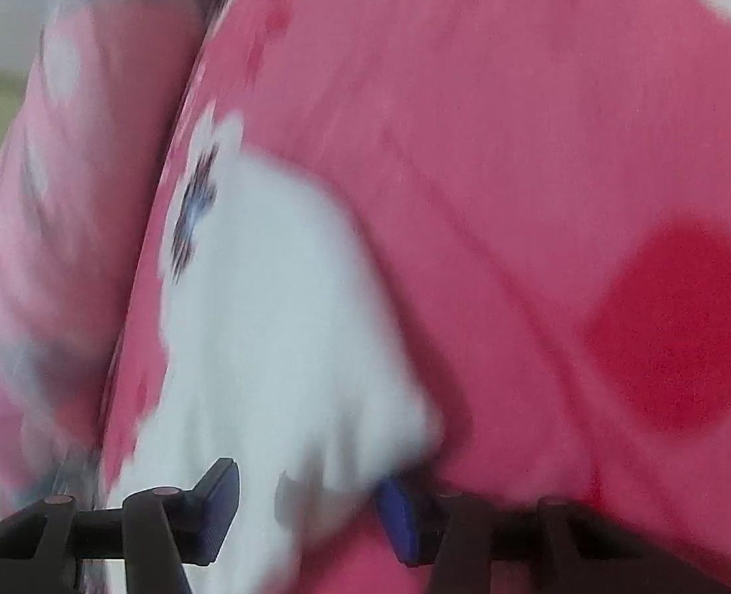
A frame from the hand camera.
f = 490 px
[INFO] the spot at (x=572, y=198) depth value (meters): 0.13
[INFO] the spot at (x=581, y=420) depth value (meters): 0.11
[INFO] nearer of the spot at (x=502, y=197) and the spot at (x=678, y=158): spot at (x=678, y=158)
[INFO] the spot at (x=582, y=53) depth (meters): 0.13
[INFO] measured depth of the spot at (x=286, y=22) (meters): 0.38
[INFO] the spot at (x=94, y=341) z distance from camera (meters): 0.67
